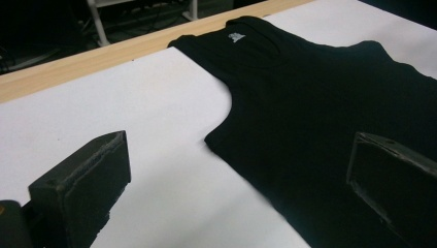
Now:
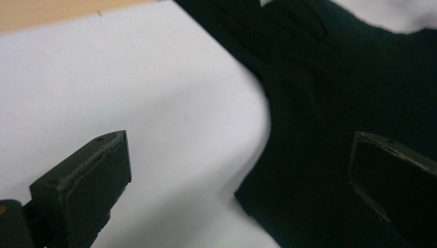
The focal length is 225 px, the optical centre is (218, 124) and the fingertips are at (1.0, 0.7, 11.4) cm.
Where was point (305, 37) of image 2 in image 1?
[263, 58]
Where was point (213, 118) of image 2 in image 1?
[196, 107]
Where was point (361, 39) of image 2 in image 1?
[307, 54]
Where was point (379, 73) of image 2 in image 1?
[318, 74]
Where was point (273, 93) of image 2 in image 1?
[234, 91]
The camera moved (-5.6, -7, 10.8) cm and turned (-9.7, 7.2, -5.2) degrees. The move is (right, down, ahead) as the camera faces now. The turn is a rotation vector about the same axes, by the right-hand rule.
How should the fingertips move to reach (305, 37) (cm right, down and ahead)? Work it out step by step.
In image 1: (263, 58)
Lens distortion: small
With the camera's turn undone = (263, 58) rotated by (9.7, -7.2, 5.2) degrees = (244, 19)
Shift in x = 244 - 305 = -61 px
Pixels from centre = 244 - 218 = 26 px
Depth = (focal length * move right - pixels from centre * move ahead) / shift = (225 * (-5.6) - 26 * 10.8) / (-61) = (-1260 - 280.8) / (-61) = -1540.8 / (-61) = 25.3 cm
Right of the camera = (x - centre x) * depth / focal length = (305 - 218) * 25.3 / 225 = 9.8 cm
Down from the camera = (y - centre y) * depth / focal length = (37 - 124) * 25.3 / 225 = -9.8 cm
From the fingertips = (right, down, depth) - fingertips = (9.8, -9.8, 25.3) - (1.0, 0.7, 11.4) = (8.8, -10.5, 13.9) cm
Between the fingers? no
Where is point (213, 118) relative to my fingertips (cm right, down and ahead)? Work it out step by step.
In image 1: (196, 107)
Lens distortion: small
With the camera's turn undone = (196, 107) rotated by (9.7, -7.2, 5.2) degrees = (169, 64)
Shift in y = 64 - 118 = -54 px
Pixels from centre = 64 - 124 = -60 px
Depth = (focal length * move down - pixels from centre * move ahead) / shift = (225 * (-7) - (-60) * 10.8) / (-54) = (-1575 - (-648)) / (-54) = -927 / (-54) = 17.2 cm
Right of the camera = (x - centre x) * depth / focal length = (213 - 218) * 17.2 / 225 = -0.4 cm
Down from the camera = (y - centre y) * depth / focal length = (118 - 124) * 17.2 / 225 = -0.5 cm
From the fingertips = (right, down, depth) - fingertips = (-0.4, -0.5, 17.2) - (1.0, 0.7, 11.4) = (-1.4, -1.2, 5.8) cm
Between the fingers? no
